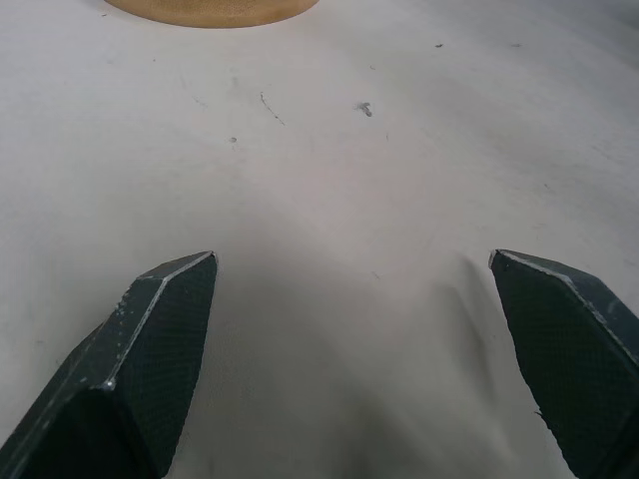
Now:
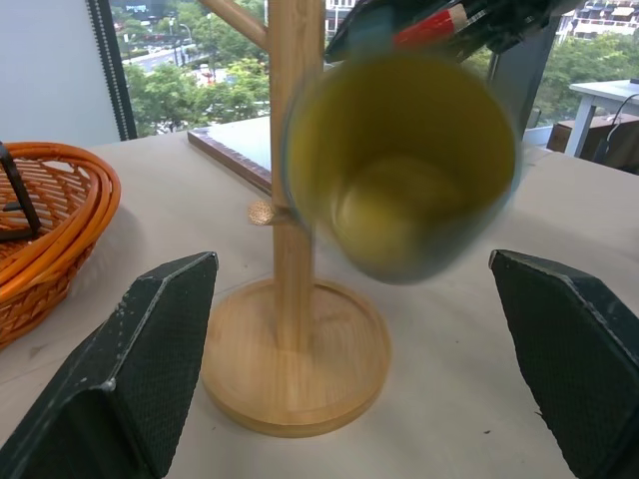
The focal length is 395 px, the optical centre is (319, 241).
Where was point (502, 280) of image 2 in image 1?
on the gripper
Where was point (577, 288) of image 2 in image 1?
on the gripper
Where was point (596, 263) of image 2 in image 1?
out of view
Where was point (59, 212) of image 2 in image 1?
out of view
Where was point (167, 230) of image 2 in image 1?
out of view
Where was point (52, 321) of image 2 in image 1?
out of view
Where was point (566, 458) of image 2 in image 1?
on the gripper
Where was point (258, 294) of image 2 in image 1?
out of view
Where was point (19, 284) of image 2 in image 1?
out of view
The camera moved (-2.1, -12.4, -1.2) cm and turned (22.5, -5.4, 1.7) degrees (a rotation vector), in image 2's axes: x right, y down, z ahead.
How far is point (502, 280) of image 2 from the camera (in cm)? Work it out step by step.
In image 1: it moves with the camera, so can't triangulate
Estimated depth: about 9.9 cm
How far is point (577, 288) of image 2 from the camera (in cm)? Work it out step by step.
In image 1: it moves with the camera, so can't triangulate
Estimated depth: about 6.9 cm
